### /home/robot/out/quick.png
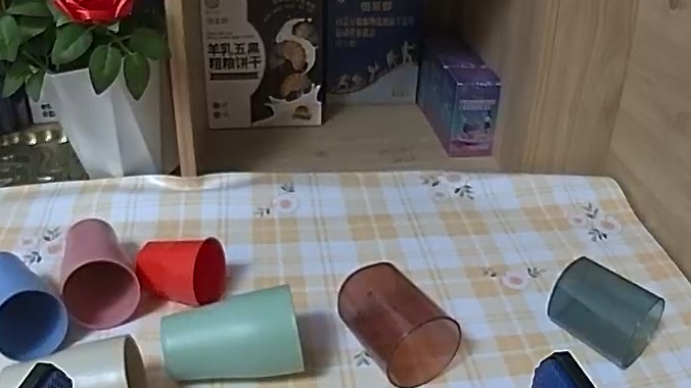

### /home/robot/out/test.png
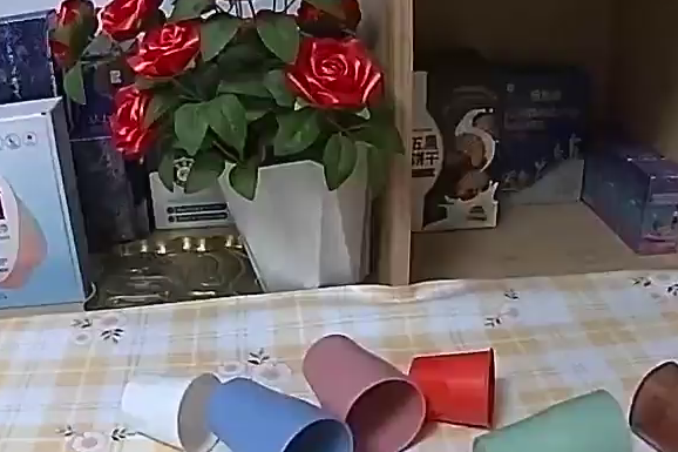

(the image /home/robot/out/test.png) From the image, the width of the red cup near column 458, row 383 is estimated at 60 mm.
